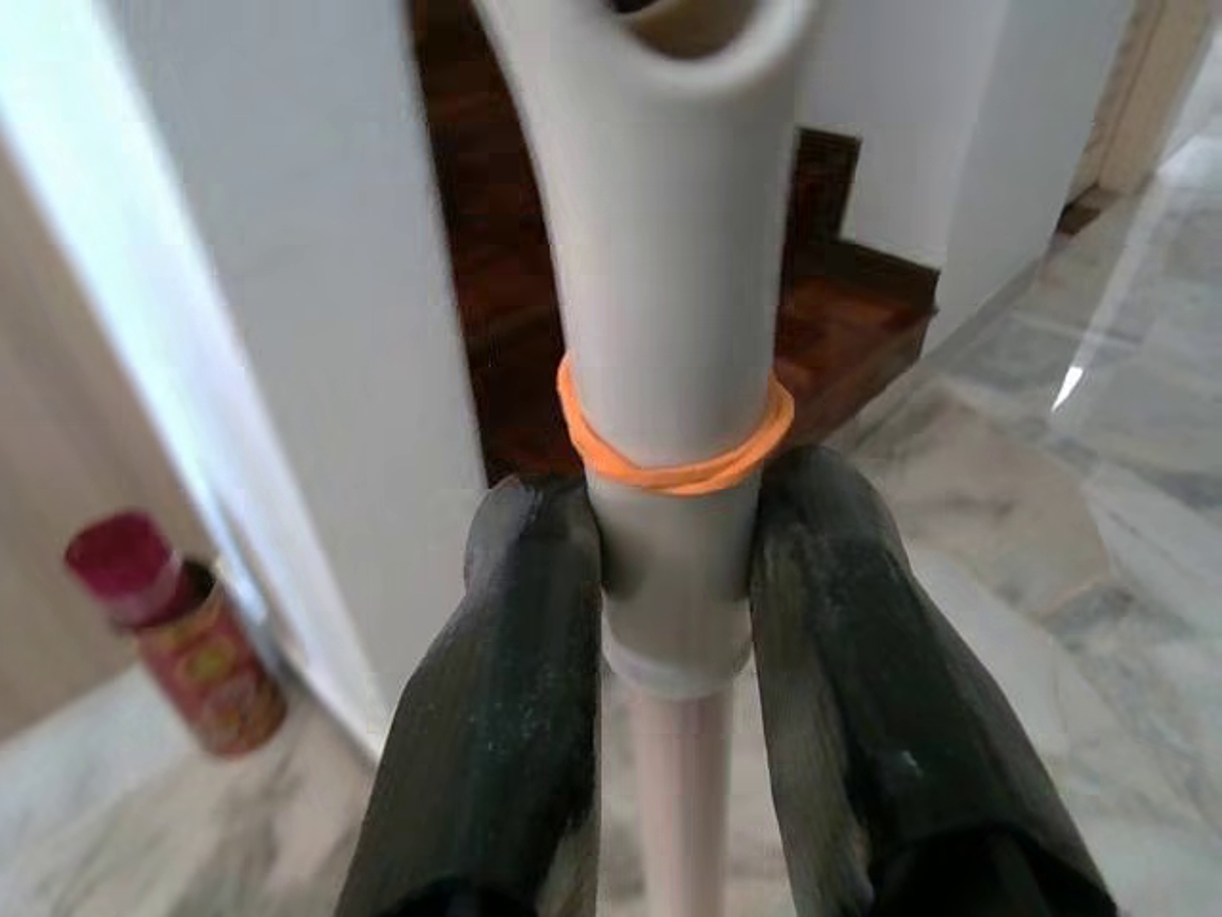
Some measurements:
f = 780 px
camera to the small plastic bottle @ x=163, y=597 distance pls roughly 77.5 cm
